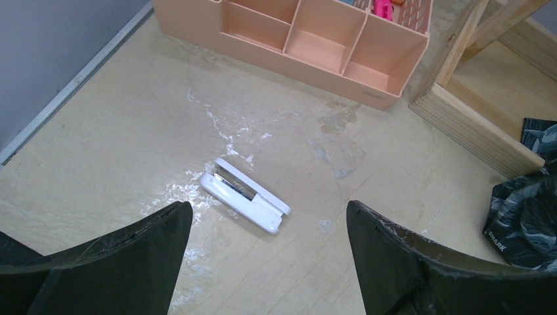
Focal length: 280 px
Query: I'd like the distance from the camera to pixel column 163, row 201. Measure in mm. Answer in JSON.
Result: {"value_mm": 319}
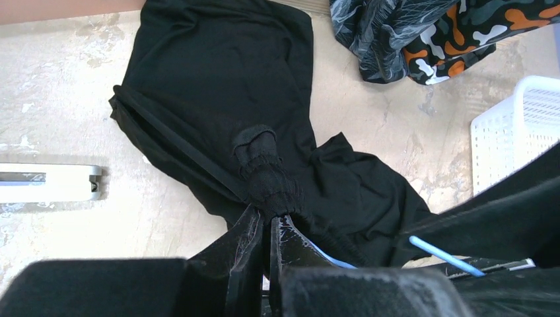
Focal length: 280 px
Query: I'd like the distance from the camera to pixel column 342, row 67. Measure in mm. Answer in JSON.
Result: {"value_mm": 420}
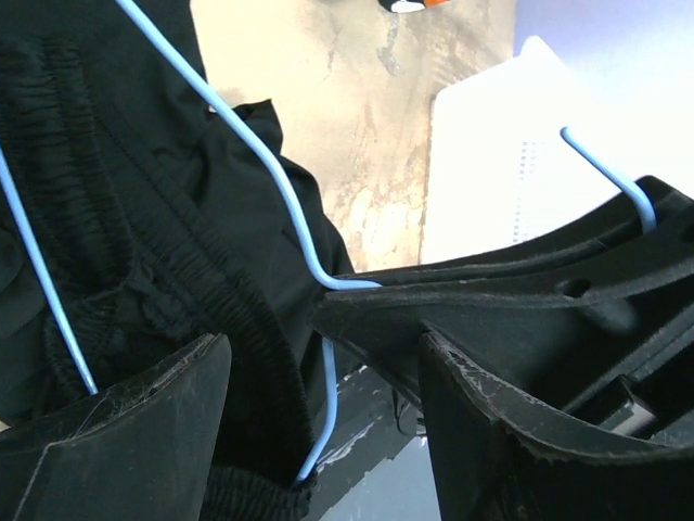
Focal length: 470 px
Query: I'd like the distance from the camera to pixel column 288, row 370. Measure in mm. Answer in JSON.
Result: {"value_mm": 236}
